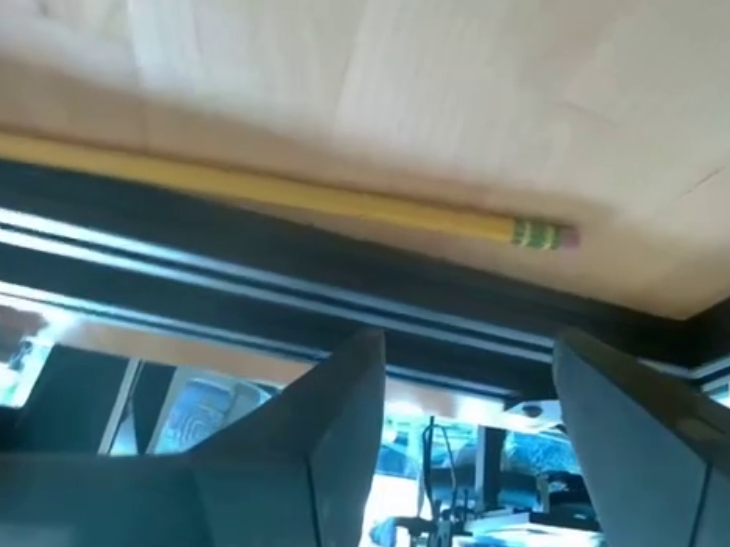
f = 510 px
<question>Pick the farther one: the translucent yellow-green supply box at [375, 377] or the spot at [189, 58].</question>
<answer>Not in this picture</answer>
<question>distance camera the spot at [696, 273]</question>
<answer>Around 0.153 m</answer>
<question>distance from camera to the black frame rail at [381, 296]?</question>
<answer>Around 0.163 m</answer>
